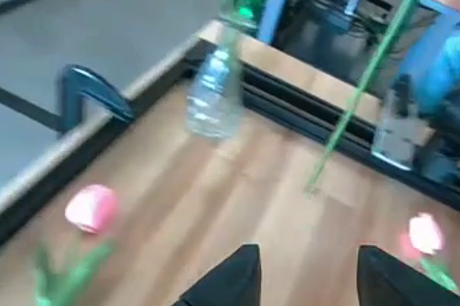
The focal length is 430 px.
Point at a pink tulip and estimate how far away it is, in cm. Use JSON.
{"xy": [89, 207], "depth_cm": 38.4}
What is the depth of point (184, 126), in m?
0.533
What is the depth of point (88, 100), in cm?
49.9
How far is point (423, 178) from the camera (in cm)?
58.4
